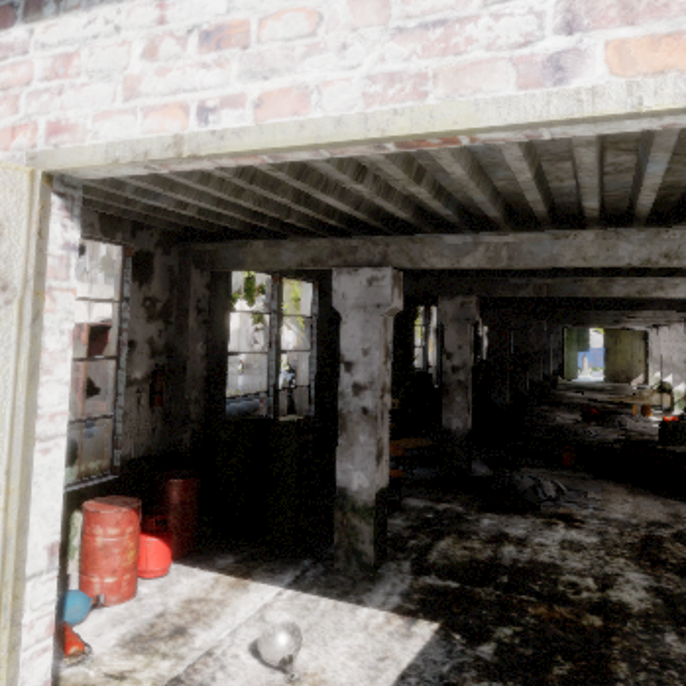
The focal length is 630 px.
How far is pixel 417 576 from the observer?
838cm

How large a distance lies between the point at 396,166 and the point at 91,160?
9.48 feet

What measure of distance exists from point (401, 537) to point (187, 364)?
4157 millimetres

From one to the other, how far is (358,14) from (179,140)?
995 mm

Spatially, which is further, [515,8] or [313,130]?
[313,130]

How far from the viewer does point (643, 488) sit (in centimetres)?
1388

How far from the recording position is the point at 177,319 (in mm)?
9485

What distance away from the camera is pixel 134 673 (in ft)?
19.1

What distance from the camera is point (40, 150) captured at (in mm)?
3192

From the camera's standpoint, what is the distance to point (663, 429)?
19607mm

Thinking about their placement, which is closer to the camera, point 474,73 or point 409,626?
point 474,73

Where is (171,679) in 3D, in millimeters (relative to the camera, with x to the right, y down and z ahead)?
(-1510, 2897, 5759)

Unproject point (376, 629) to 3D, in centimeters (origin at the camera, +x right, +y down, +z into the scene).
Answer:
(33, 293, 689)

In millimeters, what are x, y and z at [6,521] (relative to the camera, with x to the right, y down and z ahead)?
(-1679, 874, 3164)

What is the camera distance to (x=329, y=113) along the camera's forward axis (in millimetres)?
2586

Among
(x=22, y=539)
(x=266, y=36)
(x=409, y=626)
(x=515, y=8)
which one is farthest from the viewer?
(x=409, y=626)

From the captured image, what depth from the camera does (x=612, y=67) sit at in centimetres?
218

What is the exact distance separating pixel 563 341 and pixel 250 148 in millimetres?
47862

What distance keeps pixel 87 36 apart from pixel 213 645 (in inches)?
219

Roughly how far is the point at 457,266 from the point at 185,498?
473 cm

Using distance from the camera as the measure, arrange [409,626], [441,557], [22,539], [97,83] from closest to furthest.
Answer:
[97,83], [22,539], [409,626], [441,557]

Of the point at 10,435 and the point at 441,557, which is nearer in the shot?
the point at 10,435

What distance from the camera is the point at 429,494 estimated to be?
12.6 meters
